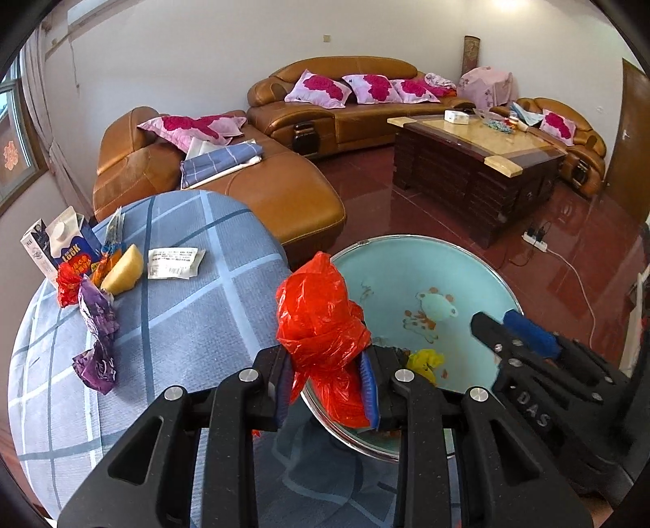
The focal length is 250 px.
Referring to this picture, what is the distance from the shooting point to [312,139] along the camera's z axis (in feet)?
5.29

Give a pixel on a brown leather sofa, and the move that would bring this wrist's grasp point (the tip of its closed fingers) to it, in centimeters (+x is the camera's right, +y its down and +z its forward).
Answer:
[252, 182], offset (-26.4, -34.0, 71.7)

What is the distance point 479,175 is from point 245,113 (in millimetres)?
2008

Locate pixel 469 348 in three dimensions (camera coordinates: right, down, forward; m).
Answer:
(0.177, 0.100, 0.260)

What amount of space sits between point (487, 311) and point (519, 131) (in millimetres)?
1878

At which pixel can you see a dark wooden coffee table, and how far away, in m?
[479, 159], 0.840 m

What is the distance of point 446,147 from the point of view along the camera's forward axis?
3.249 feet

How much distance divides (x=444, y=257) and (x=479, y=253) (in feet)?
3.25

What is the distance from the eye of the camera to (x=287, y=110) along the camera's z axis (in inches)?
59.99

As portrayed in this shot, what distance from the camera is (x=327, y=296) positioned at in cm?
9.5

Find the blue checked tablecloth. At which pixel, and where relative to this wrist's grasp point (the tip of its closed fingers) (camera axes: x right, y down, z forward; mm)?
(183,317), offset (-131, 11, 71)

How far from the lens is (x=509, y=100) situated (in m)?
2.22

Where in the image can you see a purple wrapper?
(99, 337)

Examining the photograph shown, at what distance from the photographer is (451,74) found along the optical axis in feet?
8.65

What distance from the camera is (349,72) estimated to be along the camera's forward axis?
1889 mm

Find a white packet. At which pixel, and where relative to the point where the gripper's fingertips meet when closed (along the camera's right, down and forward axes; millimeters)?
(175, 263), offset (-157, -39, 99)

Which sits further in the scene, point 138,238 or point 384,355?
point 138,238

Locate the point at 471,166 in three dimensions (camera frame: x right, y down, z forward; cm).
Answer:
(65.4, -45.2, 92.1)

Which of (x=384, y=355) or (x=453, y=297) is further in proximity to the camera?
(x=453, y=297)

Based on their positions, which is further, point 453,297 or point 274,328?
point 453,297

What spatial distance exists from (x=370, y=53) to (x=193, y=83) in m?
1.96

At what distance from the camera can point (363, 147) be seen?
1.84m

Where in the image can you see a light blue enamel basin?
(406, 264)
